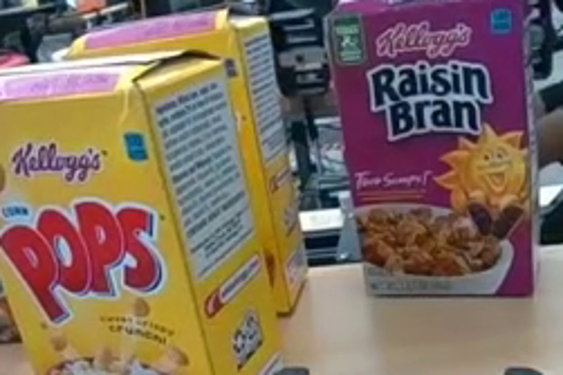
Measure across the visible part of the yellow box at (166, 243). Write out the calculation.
Physical size ≈ 8.1 cm
Edges: (4, 281), (255, 223)
Size in pixels = √((255 − 4)² + (281 − 223)²) = 258 px
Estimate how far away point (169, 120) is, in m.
0.19
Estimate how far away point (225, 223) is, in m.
0.22
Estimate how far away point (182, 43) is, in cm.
27.5
